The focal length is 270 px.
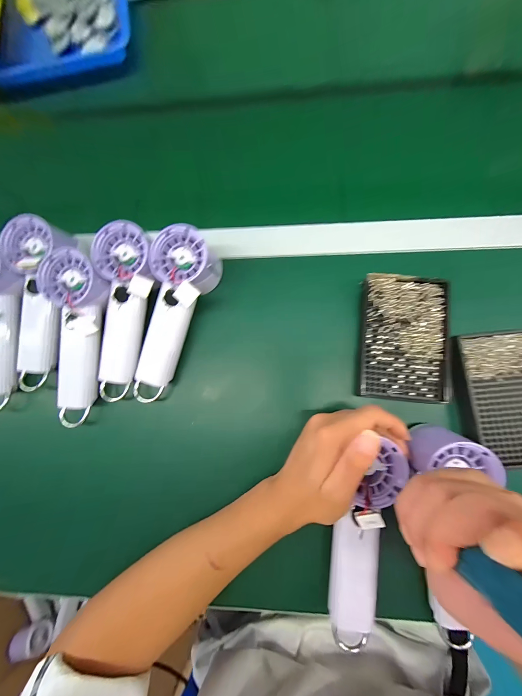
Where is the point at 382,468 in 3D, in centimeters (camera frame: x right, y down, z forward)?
(11.4, 11.2, 25.3)

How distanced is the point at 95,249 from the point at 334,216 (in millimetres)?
424

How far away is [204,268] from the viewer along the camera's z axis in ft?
0.94

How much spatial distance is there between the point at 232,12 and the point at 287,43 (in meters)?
0.09

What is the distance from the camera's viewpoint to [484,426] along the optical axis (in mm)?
284

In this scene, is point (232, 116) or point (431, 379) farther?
point (232, 116)

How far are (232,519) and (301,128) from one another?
567mm

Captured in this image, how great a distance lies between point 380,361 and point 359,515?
15.4cm

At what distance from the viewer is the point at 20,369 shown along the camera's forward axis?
12.86 inches

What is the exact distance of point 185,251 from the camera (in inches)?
11.66

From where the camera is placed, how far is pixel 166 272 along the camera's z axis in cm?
29.7

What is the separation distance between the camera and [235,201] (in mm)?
444

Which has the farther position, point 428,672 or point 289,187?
point 289,187

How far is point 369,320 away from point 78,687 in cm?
40.0

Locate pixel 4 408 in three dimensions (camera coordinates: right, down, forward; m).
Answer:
(-0.325, 0.077, 0.342)

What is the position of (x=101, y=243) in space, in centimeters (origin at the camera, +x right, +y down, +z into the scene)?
(-17.3, -11.4, 29.4)

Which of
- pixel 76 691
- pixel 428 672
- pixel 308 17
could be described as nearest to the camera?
pixel 76 691

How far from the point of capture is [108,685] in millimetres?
216

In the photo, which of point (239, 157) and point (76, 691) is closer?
point (76, 691)

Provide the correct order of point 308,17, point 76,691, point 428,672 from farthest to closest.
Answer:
1. point 308,17
2. point 428,672
3. point 76,691

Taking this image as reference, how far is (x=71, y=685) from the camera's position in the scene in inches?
7.95

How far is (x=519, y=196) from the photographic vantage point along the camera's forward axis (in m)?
0.70

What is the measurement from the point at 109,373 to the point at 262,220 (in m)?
0.35
